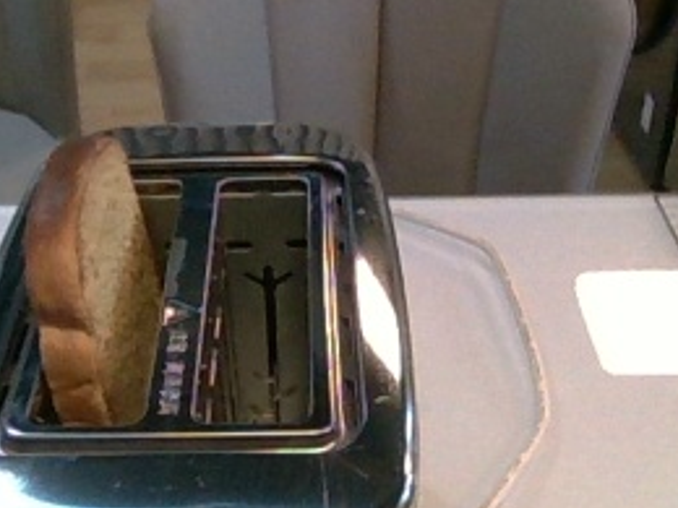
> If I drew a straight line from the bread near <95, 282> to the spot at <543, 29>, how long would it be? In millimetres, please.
822
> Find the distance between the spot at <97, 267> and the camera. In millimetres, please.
351
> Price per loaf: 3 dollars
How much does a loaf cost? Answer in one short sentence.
A loaf costs 3 dollars.
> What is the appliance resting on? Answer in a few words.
A pale tabletop.
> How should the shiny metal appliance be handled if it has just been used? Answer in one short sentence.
Avoid touching its metal top and slots, since they may be hot.
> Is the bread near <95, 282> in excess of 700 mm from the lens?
No
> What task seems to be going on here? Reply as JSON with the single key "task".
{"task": "making toast"}
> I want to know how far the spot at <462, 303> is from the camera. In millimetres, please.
669
